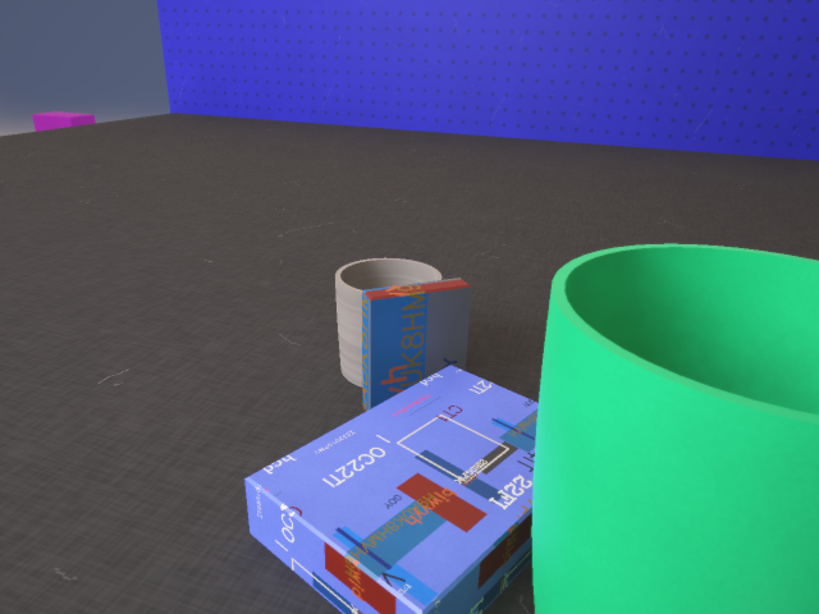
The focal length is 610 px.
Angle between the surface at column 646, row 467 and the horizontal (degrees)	89 degrees
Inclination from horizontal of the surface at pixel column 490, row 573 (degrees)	90 degrees
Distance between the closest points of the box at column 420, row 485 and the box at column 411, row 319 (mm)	4mm
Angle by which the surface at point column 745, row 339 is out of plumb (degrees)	1 degree
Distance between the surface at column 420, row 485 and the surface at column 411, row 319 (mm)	73mm
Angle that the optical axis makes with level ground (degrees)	23 degrees
